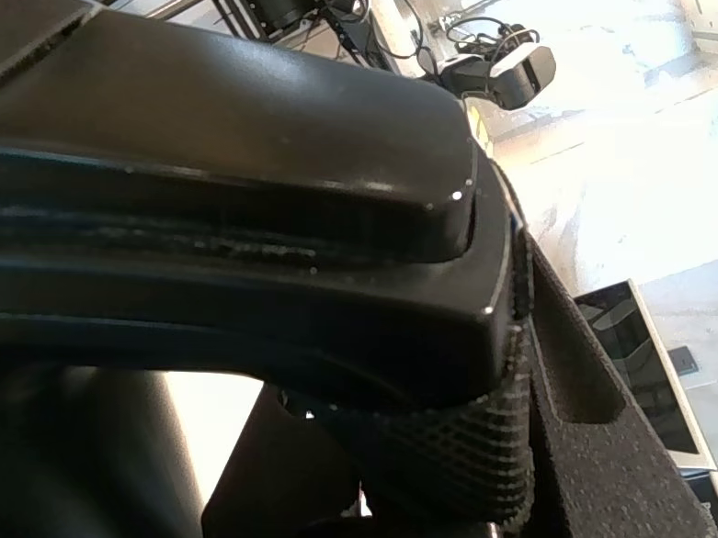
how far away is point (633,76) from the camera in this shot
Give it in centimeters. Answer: roughly 162.6 cm
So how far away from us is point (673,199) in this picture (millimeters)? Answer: roughly 1258 mm
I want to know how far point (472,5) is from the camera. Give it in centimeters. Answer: roughly 165.7 cm
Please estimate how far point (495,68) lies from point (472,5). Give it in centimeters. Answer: roughly 80.3 cm
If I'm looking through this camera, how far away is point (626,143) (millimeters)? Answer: roughly 1241 mm
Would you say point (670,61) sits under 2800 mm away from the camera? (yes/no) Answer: yes
